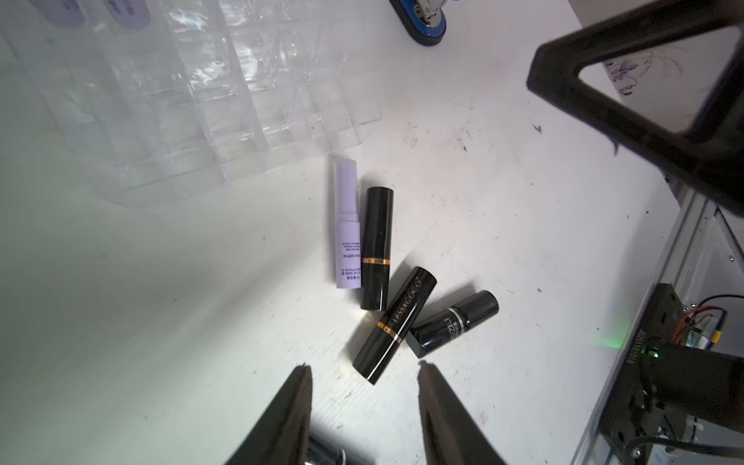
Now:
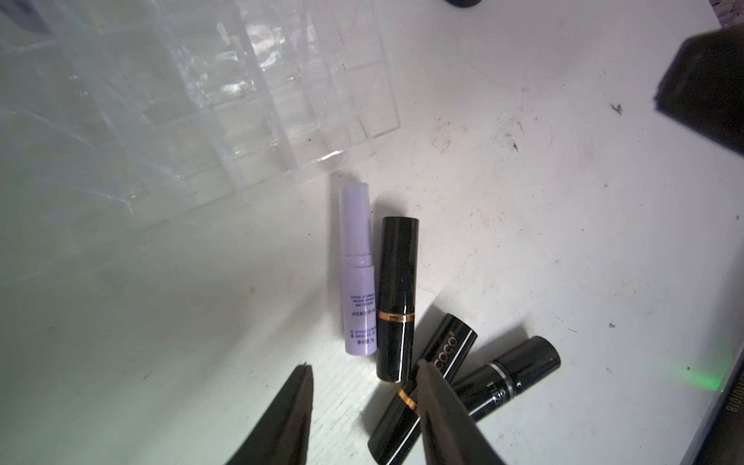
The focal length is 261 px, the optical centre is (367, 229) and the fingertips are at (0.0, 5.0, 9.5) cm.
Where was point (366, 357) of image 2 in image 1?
[353, 293]
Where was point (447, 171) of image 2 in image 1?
[415, 162]
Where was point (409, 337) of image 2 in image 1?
[386, 277]
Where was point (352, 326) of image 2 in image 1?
[343, 265]
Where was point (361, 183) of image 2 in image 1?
[351, 160]
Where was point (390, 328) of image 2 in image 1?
[372, 269]
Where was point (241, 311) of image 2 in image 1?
[255, 254]
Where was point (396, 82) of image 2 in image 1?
[378, 92]
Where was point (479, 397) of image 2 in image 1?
[437, 327]
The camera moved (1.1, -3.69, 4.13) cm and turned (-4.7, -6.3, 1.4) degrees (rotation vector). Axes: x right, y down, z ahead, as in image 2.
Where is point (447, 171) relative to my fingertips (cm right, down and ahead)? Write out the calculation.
Match in image 1: (415, 162)
Lens distortion: small
With the camera's turn undone = (415, 162) rotated by (4.7, 6.3, -1.4) degrees = (445, 135)
Disparity in y = 135 - 171 = -36 px
Pixels from centre = 135 - 229 = -94 px
Depth = (focal length * move down - pixels from centre * move ahead) / disparity = (261 * (-3.69) - (-94) * 4.13) / (-36) = (-963.09 - (-388.22)) / (-36) = -574.87 / (-36) = 16.0 cm
Right of the camera ≈ 4.9 cm
Down from the camera ≈ -3.3 cm
From the fingertips = (right, down, depth) - fingertips = (4.9, -3.3, 16.0) - (0.0, 5.0, 9.5) = (4.9, -8.3, 6.5) cm
Is that point where the fingertips would close? no
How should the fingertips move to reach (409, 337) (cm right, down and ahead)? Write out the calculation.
Match in image 1: (386, 277)
Lens distortion: small
With the camera's turn undone = (386, 277) rotated by (4.7, 6.3, -1.4) degrees = (416, 255)
Disparity in y = 255 - 337 = -82 px
Pixels from centre = 255 - 229 = 26 px
Depth = (focal length * move down - pixels from centre * move ahead) / disparity = (261 * (-3.69) - 26 * 4.13) / (-82) = (-963.09 - 107.38) / (-82) = -1070.47 / (-82) = 13.1 cm
Right of the camera ≈ 2.1 cm
Down from the camera ≈ 5.1 cm
From the fingertips = (right, down, depth) - fingertips = (2.1, 5.1, 13.1) - (0.0, 5.0, 9.5) = (2.1, 0.1, 3.6) cm
Is that point where the fingertips would close? no
